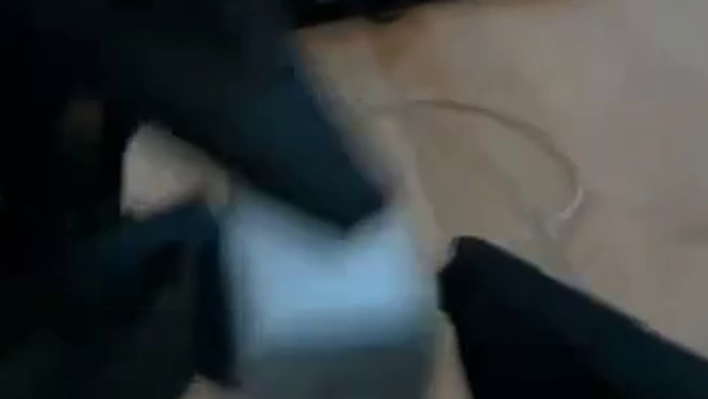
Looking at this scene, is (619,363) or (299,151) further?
(299,151)

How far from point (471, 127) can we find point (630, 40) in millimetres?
130

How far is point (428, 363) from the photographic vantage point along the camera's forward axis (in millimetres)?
99

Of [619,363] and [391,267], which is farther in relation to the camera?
[391,267]

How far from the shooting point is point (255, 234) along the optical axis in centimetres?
10.4

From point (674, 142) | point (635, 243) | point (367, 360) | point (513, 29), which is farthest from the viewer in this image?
point (513, 29)

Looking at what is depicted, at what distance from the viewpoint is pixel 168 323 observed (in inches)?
3.45

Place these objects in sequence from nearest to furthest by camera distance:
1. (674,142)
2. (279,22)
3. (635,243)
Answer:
(279,22) → (635,243) → (674,142)

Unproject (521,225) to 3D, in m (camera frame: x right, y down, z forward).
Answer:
(0.082, 0.012, 0.372)

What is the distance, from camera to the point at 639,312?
0.332 m

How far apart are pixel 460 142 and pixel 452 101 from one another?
0.124 feet

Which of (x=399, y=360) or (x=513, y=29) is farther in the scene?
(x=513, y=29)

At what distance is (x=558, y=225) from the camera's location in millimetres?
370

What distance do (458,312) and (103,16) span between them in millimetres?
70

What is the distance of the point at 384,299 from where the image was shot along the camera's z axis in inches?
3.81

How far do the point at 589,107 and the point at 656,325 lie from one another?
0.148 meters

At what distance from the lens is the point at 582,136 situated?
16.28 inches

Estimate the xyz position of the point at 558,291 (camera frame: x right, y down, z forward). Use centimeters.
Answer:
(2.4, 1.1, 9.0)

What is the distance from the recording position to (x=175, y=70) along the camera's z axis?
0.349ft

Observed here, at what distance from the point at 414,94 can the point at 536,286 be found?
1.210 feet

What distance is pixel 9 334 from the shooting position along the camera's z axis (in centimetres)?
13.8

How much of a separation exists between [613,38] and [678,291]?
0.199 metres

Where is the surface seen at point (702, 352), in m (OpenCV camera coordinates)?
(0.141, 0.062, 0.317)
